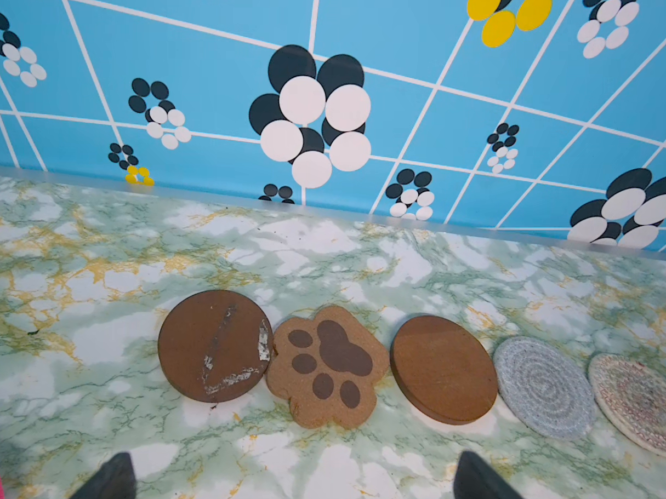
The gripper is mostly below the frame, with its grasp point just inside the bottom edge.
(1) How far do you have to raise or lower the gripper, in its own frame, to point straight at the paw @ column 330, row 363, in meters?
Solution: 0.17 meters down
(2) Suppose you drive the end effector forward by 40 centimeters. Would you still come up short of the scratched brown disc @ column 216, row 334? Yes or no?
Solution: no
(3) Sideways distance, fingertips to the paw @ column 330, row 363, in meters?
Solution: 0.04 meters right
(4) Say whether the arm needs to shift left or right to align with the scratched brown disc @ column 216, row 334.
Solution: left
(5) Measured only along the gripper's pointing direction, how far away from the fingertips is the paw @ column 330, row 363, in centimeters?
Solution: 23 centimeters
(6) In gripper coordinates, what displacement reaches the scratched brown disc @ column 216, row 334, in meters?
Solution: 0.07 meters left, 0.14 meters down and 0.24 meters forward
